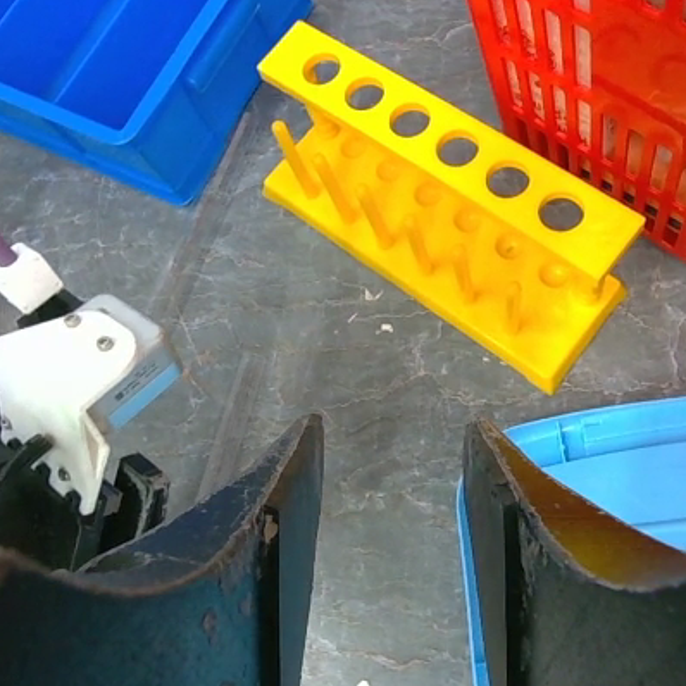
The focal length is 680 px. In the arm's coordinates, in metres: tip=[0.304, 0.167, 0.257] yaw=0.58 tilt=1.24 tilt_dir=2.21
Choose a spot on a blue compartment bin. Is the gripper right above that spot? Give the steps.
Blue compartment bin: at (106, 49)
Spot straight below the gripper: (477, 528)
Offset right in the image ≈ -0.228 m
Offset up in the image ≈ 0.316 m
Image right, in the arm's axes = (cos(yaw), sin(yaw)) = (cos(0.58), sin(0.58)) = (0.836, 0.548)
Image up, in the arm's axes = (-sin(yaw), cos(yaw)) = (-0.548, 0.836)
Move = offset right × image right + offset up × image up = -0.228 × (0.836, 0.548) + 0.316 × (-0.548, 0.836) = (-0.364, 0.139) m
New position = tip + move = (0.304, 0.167) + (-0.364, 0.139) = (-0.060, 0.306) m
Length of the move = √((-0.364)² + 0.139²) = 0.390 m
Lined up (within 0.02 m)? 0.390 ≥ 0.02, so no
